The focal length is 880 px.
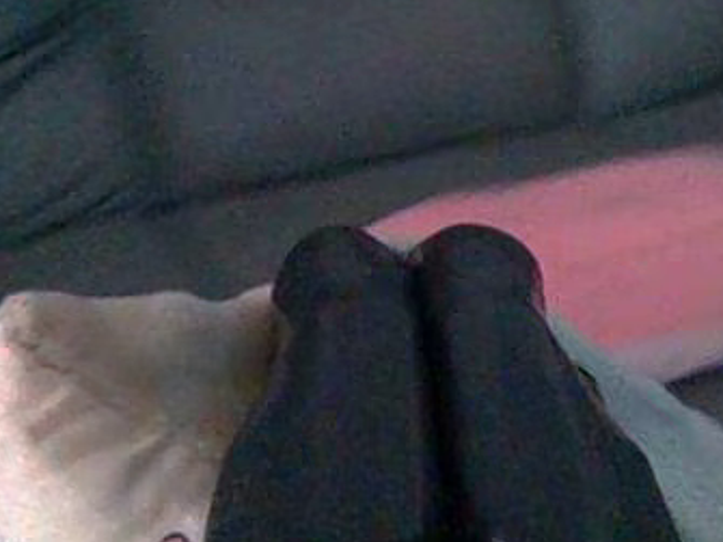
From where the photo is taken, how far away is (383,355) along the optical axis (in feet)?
0.24

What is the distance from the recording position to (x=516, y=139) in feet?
3.10

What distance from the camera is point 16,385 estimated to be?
0.09 meters

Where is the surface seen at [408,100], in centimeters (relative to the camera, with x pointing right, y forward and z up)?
(4.8, 89.3, 17.5)

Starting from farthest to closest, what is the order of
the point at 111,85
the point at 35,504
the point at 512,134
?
the point at 512,134
the point at 111,85
the point at 35,504

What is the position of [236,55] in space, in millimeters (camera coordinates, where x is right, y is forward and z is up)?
(-123, 841, 210)

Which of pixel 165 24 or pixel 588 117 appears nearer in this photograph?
pixel 165 24

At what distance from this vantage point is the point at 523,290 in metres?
0.09

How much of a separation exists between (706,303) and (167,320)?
545mm

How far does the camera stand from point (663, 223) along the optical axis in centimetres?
64.6

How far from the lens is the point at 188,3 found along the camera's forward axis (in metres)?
0.83

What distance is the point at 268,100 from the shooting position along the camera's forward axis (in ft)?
2.79

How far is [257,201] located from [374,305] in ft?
2.55

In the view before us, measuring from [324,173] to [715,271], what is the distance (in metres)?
0.41

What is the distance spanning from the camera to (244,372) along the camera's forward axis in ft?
0.32

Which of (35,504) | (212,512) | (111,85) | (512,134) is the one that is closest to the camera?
(212,512)

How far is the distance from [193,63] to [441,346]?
804mm

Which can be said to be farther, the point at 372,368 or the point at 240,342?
the point at 240,342

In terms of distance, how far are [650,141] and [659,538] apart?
934 millimetres

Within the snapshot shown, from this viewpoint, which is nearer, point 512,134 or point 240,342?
point 240,342

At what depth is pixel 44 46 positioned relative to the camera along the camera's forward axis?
0.78 meters

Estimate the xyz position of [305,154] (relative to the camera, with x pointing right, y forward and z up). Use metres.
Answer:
(-0.057, 0.871, 0.116)

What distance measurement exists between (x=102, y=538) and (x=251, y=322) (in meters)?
0.03
